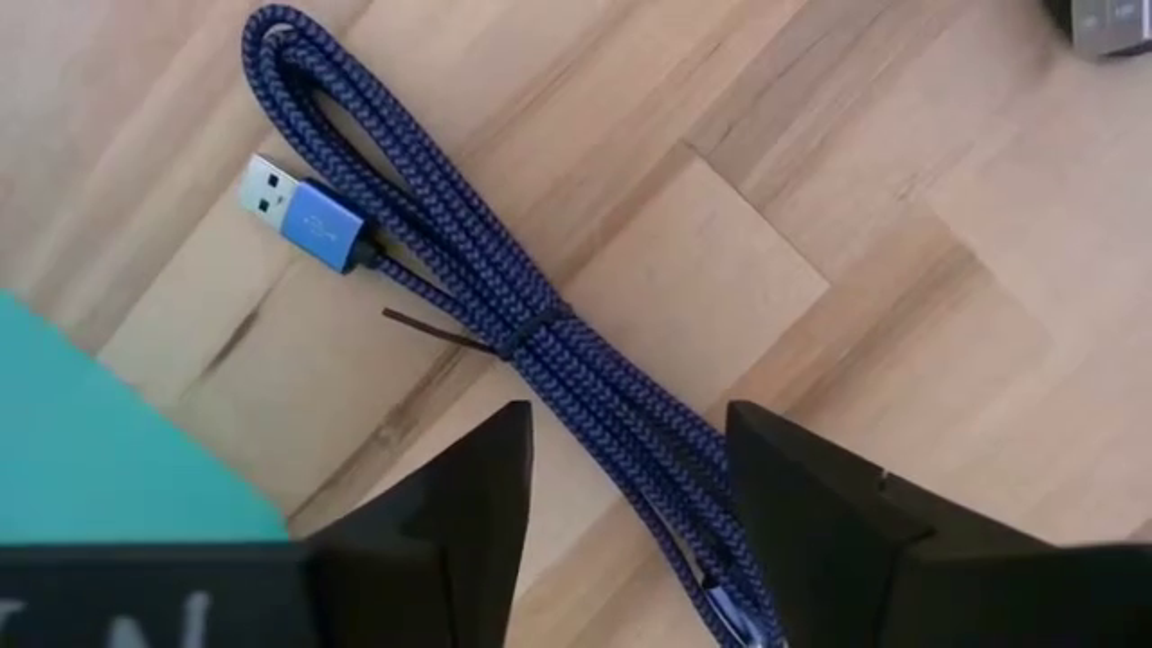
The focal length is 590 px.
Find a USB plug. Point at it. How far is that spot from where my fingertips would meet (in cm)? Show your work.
Where the fingertips would meet: pixel (634, 431), depth ≈ 11.0 cm
USB plug: pixel (294, 204), depth ≈ 12.5 cm
Ahead = object depth - fingertip depth = 12.5 - 11.0 = 1.5 cm
Right of the fingertips ≈ -7.2 cm
Down from the fingertips ≈ -4.6 cm
Distance = sqrt(ahead^2 + right^2 + down^2) = sqrt(1.5^2 + (-7.2)^2 + (-4.6)^2) = 8.7 cm
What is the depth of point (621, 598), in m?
0.142
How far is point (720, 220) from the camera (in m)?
0.127
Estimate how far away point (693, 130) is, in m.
0.124
